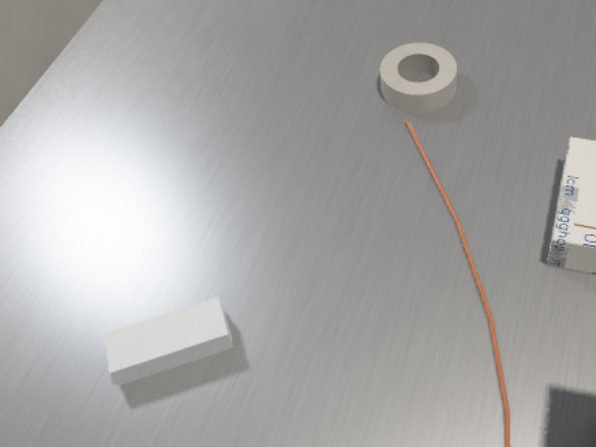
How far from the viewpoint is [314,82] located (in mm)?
580

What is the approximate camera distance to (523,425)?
1.293ft

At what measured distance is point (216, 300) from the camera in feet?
1.484

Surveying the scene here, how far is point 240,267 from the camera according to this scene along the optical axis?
485mm

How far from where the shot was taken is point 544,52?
0.566 metres

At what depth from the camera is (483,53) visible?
22.61 inches

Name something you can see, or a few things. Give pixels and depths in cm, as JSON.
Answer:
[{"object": "block", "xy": [167, 341], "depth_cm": 44.1}]

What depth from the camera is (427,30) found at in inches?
23.61
